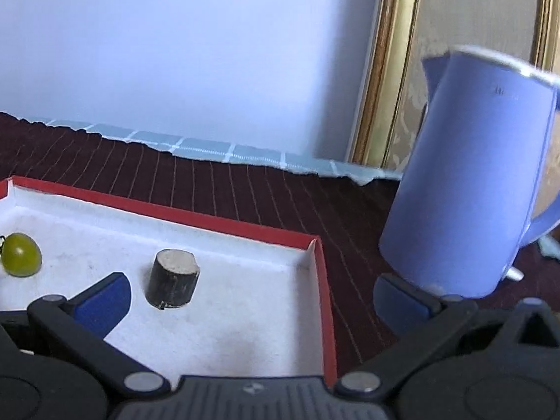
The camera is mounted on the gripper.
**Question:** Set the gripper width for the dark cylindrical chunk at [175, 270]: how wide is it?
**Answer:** 33 mm

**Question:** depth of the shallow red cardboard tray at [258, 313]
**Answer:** 263 mm

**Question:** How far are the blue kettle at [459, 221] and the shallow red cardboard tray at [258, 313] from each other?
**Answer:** 195 mm

